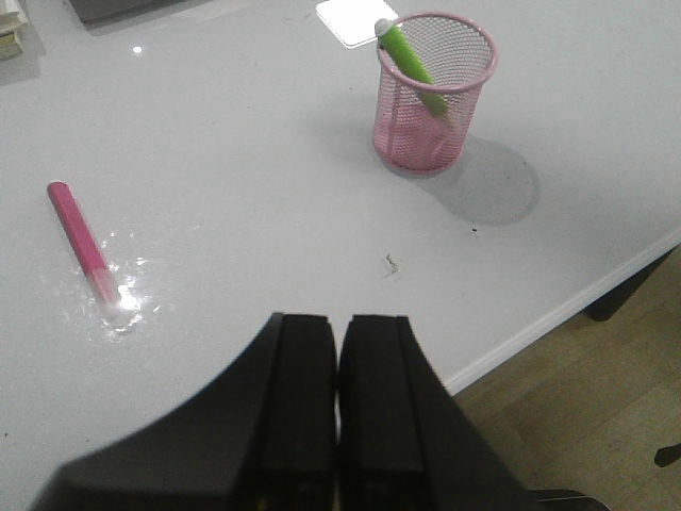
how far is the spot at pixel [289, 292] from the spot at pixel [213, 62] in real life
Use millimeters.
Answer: 263 mm.
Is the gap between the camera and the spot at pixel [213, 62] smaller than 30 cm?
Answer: No.
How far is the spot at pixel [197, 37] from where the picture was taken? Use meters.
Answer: 0.535 m.
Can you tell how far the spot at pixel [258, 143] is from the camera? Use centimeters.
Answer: 46.3 cm.
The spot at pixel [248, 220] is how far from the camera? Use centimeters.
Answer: 42.0 cm.
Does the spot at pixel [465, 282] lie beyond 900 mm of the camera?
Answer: No.
